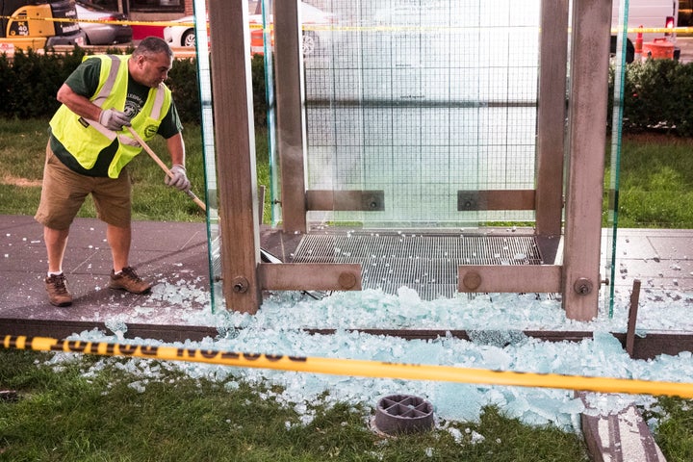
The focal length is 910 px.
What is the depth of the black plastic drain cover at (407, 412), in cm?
384.2
